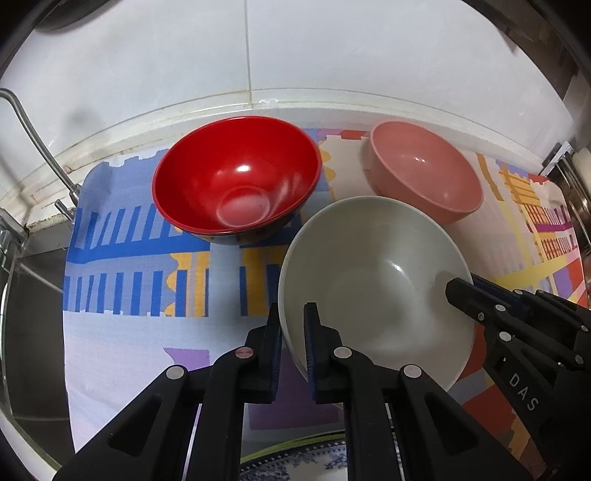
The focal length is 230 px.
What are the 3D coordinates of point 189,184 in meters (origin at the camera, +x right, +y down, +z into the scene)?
(-0.083, -0.054, 0.163)

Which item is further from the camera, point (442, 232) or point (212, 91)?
point (212, 91)

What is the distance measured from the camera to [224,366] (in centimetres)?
6.6

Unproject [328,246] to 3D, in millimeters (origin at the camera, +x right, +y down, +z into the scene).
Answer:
(21, -3, 135)

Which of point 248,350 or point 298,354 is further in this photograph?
point 298,354

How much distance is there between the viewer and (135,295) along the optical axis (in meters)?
0.15

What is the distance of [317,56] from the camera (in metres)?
0.17

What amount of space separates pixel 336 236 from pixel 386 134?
0.14 m

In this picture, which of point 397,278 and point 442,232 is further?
point 397,278

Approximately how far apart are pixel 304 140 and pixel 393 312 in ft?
0.45

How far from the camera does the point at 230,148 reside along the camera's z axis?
17.4 cm

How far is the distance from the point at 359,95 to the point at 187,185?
21.6cm

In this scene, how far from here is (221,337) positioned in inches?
5.74

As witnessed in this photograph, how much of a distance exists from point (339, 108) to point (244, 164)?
0.13 meters

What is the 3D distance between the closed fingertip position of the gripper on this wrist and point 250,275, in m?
0.05

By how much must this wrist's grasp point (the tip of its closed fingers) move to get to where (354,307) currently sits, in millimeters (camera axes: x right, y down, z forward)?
(40, 2, 12)

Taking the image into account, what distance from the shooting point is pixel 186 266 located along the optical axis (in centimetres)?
16.8

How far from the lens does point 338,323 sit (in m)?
0.14

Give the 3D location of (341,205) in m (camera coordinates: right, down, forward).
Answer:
(0.028, -0.026, 0.127)

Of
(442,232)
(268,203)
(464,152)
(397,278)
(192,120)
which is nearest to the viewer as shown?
(442,232)

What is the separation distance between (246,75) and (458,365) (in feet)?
0.97

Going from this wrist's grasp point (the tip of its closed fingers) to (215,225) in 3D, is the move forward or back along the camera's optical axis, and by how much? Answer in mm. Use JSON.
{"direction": "forward", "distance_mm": 38}

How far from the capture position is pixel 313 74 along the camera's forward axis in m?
0.19

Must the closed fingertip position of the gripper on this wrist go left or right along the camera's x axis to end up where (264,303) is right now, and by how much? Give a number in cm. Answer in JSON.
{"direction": "left", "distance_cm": 2.0}

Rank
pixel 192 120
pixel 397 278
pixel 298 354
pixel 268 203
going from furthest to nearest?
pixel 192 120 > pixel 268 203 > pixel 397 278 > pixel 298 354

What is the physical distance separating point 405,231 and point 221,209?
0.14 metres

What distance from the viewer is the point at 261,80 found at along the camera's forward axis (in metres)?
0.19
